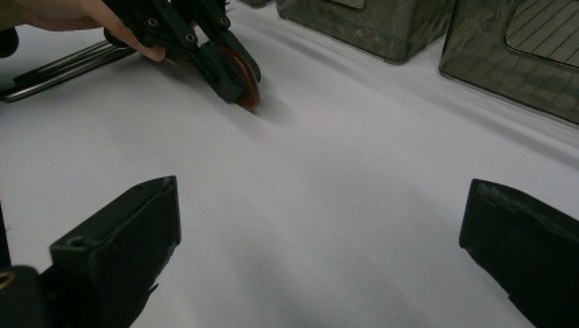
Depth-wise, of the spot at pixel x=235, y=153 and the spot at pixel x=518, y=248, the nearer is the spot at pixel x=518, y=248.
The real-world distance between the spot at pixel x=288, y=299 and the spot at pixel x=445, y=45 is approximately 18.6 cm.
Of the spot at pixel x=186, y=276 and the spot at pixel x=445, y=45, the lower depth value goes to the spot at pixel x=186, y=276.
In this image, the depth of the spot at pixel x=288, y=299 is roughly 12.4 cm.
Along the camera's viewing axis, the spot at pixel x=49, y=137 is 22.2 cm out.
